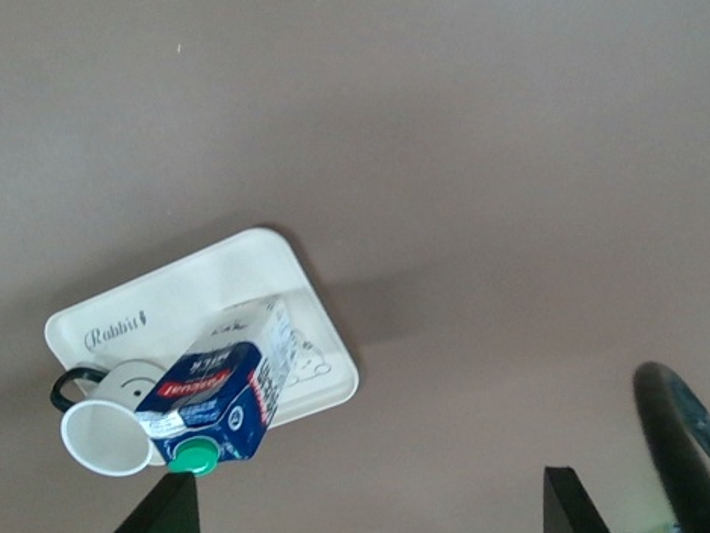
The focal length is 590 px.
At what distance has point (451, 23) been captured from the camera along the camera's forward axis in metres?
0.50

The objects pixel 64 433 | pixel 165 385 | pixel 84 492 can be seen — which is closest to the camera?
pixel 165 385

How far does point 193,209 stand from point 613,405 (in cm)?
49.9

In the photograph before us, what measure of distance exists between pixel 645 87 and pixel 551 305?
229 mm

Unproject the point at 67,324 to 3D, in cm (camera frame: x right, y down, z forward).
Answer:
(-31.5, 6.4, 67.4)

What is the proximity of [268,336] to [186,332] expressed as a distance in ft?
0.45

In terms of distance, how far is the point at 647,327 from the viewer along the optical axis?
0.59 m

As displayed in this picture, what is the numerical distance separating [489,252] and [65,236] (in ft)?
1.45

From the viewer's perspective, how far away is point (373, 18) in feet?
1.68

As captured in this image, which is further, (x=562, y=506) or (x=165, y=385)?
(x=165, y=385)

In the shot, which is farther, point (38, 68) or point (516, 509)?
point (516, 509)

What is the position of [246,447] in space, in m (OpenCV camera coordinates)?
(-0.085, 0.143, 0.471)

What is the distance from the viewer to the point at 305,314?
63.0 cm

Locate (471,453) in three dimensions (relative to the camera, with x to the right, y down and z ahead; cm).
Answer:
(13.8, 22.0, 68.0)

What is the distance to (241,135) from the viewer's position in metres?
0.57

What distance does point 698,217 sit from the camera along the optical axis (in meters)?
0.54

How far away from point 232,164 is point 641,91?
388mm

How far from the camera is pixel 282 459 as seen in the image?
0.72 m

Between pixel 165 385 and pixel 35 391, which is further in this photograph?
pixel 35 391

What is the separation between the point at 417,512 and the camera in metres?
0.73

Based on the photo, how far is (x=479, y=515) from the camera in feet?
2.35

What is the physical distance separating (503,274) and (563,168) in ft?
0.40

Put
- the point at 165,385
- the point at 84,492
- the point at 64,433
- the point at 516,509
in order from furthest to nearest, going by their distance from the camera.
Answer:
the point at 84,492
the point at 516,509
the point at 64,433
the point at 165,385
